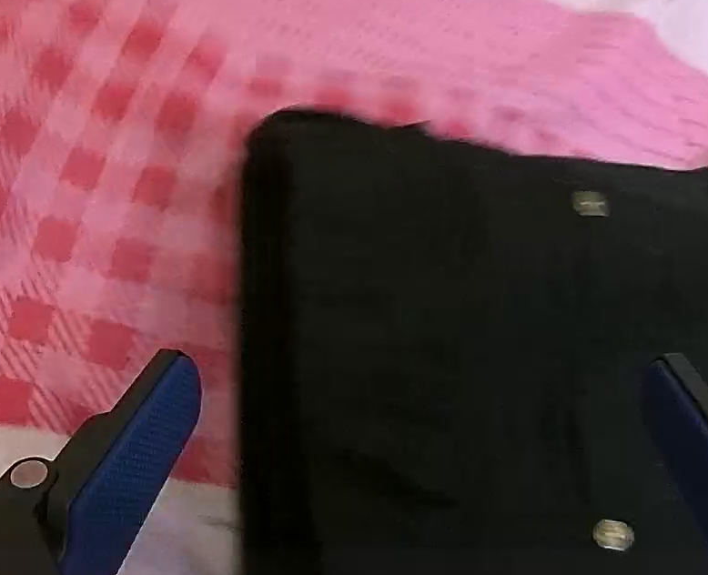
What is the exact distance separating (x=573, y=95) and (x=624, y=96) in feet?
0.157

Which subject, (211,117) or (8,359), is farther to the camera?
(211,117)

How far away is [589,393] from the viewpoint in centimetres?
15.9

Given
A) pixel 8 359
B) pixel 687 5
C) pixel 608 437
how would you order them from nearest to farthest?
pixel 8 359, pixel 608 437, pixel 687 5

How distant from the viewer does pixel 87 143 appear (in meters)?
0.163

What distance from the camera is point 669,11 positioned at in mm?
374

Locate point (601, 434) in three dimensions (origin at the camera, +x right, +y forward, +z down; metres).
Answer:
(0.073, 0.156, 0.047)

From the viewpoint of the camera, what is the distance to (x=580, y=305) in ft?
0.543

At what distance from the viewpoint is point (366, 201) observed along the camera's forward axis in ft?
0.469

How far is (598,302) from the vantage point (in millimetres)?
169

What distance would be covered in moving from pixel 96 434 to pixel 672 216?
0.213 metres

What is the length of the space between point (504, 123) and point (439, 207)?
0.101 m

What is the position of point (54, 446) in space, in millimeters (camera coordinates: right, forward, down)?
(-79, 129, 44)

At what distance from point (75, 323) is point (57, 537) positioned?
0.296 ft

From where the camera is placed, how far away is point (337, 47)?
22.2 cm

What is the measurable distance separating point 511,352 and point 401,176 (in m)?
0.057

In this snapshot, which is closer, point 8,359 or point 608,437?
point 8,359

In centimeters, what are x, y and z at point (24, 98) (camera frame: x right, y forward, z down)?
(-11.2, 15.7, -5.7)

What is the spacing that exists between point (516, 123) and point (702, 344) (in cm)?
12.7

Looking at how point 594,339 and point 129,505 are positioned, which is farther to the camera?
point 594,339

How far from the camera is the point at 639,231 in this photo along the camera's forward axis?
0.185 metres

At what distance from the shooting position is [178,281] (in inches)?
6.33

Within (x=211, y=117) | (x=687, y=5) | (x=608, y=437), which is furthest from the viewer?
(x=687, y=5)
